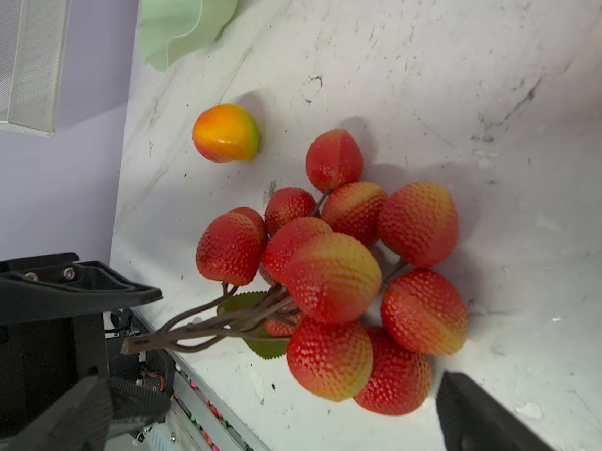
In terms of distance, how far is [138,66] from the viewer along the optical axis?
62.1 centimetres

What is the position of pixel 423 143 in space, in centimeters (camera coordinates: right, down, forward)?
(6.7, -4.4, 20.1)

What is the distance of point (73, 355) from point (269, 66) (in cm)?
25.6

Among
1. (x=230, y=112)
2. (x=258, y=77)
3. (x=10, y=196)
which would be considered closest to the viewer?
(x=230, y=112)

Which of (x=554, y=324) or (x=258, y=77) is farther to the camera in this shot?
(x=258, y=77)

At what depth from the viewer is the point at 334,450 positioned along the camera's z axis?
9.47 inches

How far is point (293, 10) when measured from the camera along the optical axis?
288mm

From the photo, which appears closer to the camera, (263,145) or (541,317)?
(541,317)

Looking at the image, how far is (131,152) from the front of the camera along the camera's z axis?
2.036 ft

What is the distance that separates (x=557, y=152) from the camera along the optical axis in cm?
15.7

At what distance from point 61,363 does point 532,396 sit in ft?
0.754

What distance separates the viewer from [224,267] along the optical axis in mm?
186

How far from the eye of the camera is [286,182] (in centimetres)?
28.7

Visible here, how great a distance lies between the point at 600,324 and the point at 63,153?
785 mm

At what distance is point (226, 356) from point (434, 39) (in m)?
0.295

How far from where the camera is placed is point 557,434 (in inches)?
6.19

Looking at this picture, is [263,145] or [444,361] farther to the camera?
[263,145]

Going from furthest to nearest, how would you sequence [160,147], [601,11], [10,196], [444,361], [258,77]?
[10,196], [160,147], [258,77], [444,361], [601,11]

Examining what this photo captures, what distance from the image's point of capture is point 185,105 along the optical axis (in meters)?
0.447

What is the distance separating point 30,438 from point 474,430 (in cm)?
9.4

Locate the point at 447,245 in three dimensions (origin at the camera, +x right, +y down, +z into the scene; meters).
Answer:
(0.067, 0.008, 0.173)

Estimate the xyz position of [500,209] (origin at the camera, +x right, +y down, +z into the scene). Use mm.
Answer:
(91, -8, 172)

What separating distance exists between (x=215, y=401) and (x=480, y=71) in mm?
340
